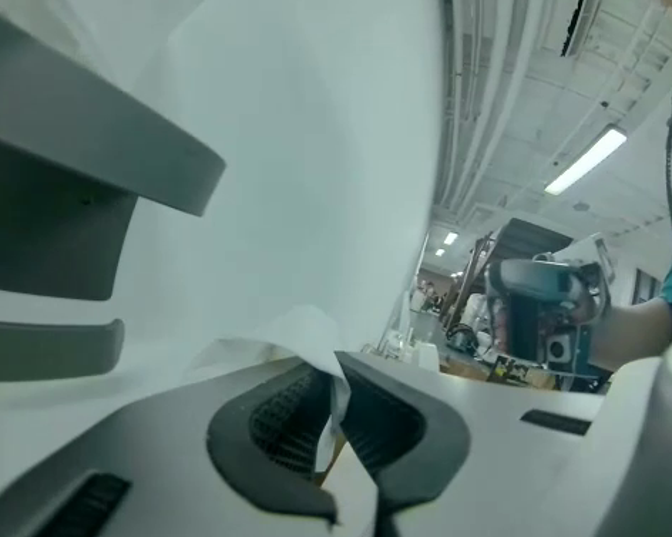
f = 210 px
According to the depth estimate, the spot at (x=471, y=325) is 331.9 centimeters from the camera.
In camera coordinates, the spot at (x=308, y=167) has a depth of 24.1 centimeters.
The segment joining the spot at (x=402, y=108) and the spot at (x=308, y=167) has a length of 47.6 centimeters.
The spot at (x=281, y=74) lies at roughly 14.8 centimeters from the camera.
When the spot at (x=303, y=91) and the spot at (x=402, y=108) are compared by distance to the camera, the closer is the spot at (x=303, y=91).
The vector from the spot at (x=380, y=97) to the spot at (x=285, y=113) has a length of 29.8 centimeters.
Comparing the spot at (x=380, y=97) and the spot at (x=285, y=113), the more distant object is the spot at (x=380, y=97).
